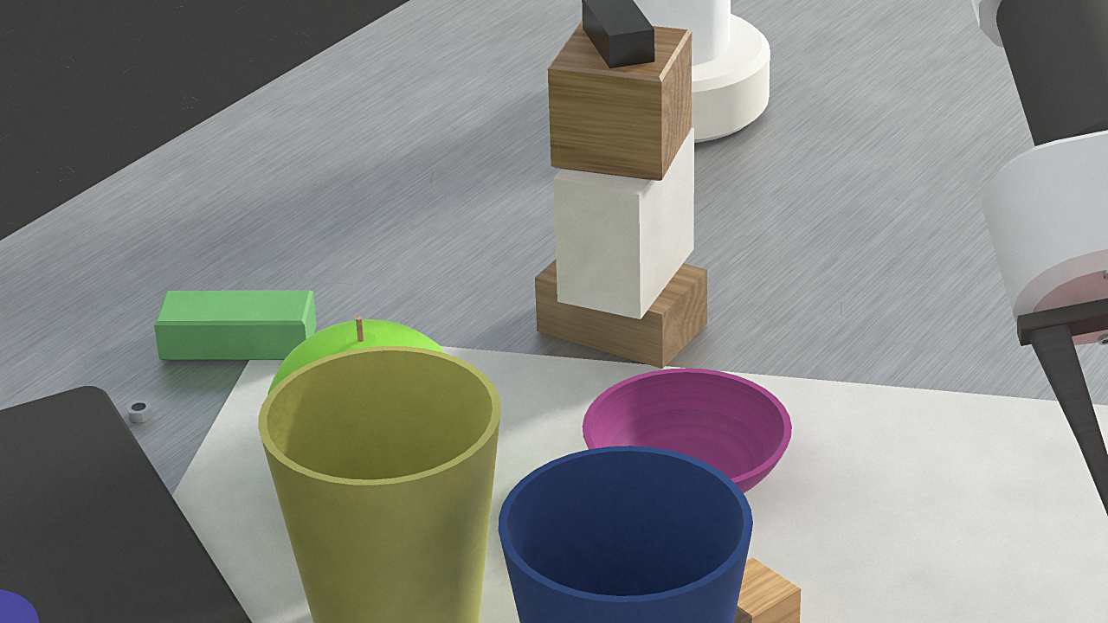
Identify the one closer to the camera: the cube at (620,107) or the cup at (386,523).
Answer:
The cup
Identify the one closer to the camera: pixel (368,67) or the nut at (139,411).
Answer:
The nut at (139,411)
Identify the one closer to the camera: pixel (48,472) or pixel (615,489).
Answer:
Pixel (615,489)
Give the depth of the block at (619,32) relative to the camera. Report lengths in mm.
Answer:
920 mm
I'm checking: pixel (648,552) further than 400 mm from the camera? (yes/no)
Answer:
Yes
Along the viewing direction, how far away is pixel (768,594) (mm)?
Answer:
817 mm
